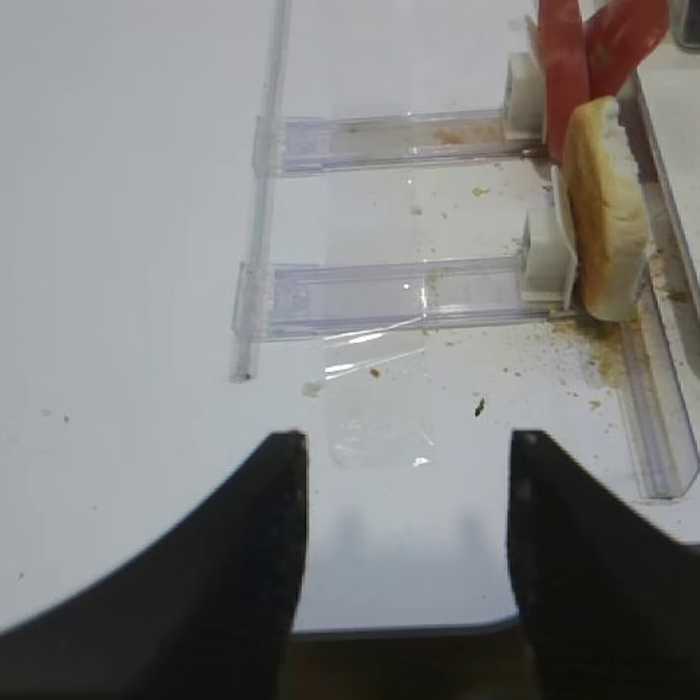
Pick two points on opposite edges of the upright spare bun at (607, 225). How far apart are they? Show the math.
True size: about 8.5 cm
Endpoints: (585, 104), (625, 320)
Apparent size = sqrt((625 - 585)^2 + (320 - 104)^2) = 220 px
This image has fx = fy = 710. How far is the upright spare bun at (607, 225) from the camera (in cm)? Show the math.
Distance from the camera = focal length * true size / apparent size = 710 * 8.5 / 220 = 27.4 cm
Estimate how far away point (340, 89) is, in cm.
41.1
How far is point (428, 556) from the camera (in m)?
0.267
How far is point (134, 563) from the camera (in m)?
0.077
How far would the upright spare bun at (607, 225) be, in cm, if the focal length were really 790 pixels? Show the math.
Distance from the camera = focal length * true size / apparent size = 790 * 8.5 / 220 = 30.5 cm
